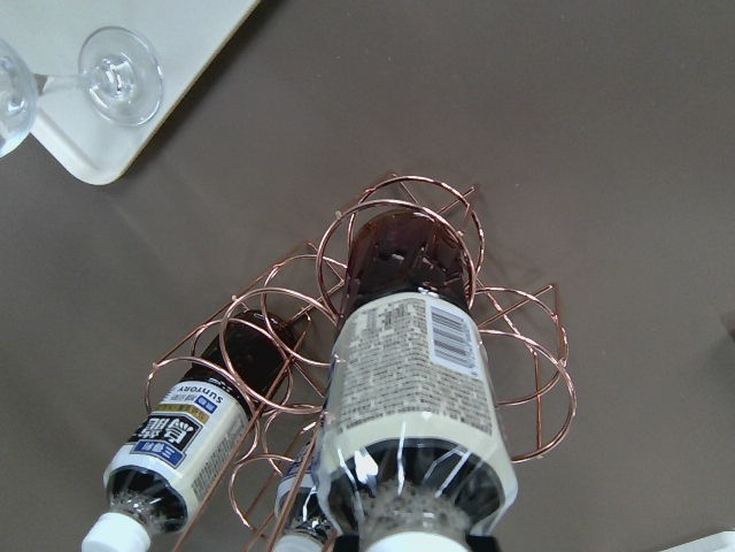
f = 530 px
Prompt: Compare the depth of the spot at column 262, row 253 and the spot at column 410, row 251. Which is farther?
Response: The spot at column 262, row 253

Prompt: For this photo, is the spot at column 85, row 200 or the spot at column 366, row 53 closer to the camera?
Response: The spot at column 366, row 53

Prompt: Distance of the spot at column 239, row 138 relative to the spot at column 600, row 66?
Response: 0.250 metres

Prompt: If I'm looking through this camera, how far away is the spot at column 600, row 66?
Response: 0.324 metres

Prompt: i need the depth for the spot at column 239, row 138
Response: 0.396 metres

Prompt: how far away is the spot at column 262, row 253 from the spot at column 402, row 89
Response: 0.169 metres

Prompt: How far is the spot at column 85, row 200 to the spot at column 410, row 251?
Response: 0.317 metres

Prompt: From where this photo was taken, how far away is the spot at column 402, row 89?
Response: 0.356 metres

